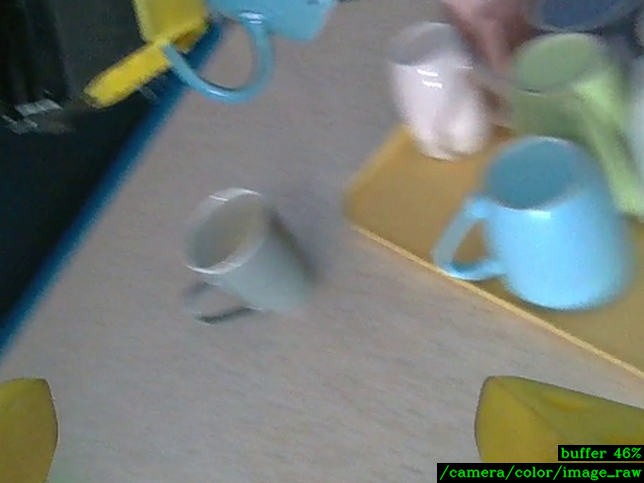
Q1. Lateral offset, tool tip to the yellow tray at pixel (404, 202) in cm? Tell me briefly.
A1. 12.9 centimeters to the right, roughly.

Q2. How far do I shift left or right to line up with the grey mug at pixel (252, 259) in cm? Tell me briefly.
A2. 0.6 centimeters to the left, approximately.

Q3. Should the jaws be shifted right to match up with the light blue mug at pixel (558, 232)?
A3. Yes

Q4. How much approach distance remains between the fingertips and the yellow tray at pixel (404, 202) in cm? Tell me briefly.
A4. Estimated 37.5 centimeters.

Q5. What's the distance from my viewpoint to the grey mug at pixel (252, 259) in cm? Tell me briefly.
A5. Roughly 42.2 centimeters from the viewpoint.

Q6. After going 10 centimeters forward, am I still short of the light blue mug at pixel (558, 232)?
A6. Yes

